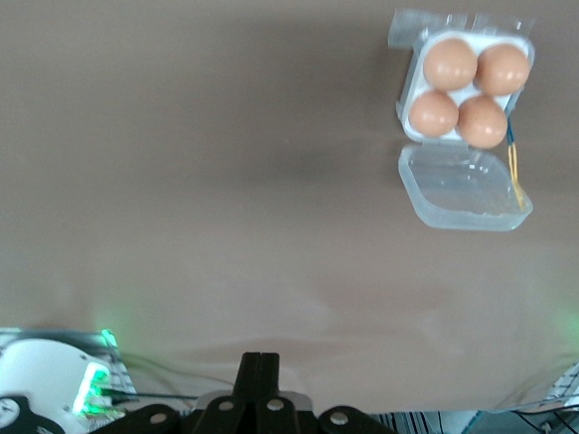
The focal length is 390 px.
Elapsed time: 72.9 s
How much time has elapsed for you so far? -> 72.9 seconds have elapsed.
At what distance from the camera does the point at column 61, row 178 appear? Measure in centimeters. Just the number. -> 42.8
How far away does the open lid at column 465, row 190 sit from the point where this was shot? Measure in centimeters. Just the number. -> 38.3
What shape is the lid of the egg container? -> The lid is roughly rectangular with rounded corners.
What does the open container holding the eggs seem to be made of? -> It seems to be made of translucent plastic.
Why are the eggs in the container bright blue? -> They aren't blue; they're brown.
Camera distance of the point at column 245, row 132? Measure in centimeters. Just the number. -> 40.9
